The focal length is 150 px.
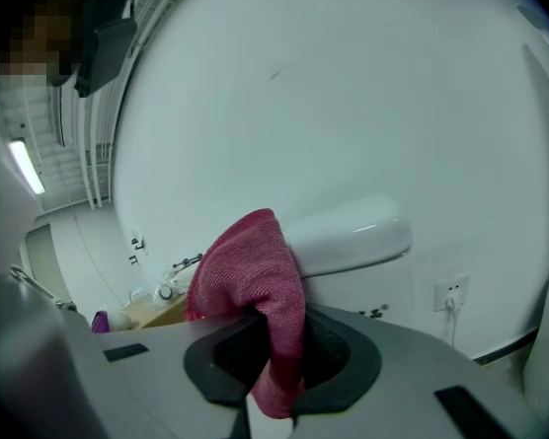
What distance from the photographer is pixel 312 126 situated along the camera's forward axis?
0.875ft

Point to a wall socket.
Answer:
(448, 290)

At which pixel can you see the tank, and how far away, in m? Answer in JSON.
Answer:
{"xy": [358, 237], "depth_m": 0.079}

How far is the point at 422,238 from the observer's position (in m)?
0.203

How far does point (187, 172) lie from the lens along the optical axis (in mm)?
526

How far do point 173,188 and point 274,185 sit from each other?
1.773 feet

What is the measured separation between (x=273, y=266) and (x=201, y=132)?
1.726 ft

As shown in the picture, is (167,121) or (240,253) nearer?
(240,253)

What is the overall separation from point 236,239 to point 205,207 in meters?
0.466

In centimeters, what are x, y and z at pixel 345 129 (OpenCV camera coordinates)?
(12.7, -16.9, 23.7)

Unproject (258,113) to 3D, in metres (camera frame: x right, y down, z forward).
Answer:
(-0.043, -0.255, 0.322)

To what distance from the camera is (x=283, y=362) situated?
0.075 m

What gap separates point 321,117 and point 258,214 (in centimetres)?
26.5

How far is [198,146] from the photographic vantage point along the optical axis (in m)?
0.458

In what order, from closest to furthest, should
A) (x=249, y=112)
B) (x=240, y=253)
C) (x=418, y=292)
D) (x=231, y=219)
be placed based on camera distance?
(x=240, y=253)
(x=418, y=292)
(x=249, y=112)
(x=231, y=219)

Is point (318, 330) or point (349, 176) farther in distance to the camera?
point (349, 176)

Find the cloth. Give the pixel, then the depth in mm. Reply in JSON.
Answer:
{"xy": [255, 285], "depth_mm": 85}

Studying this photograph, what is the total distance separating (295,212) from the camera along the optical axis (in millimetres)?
330

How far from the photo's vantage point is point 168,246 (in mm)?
830

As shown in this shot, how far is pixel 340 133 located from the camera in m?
0.244
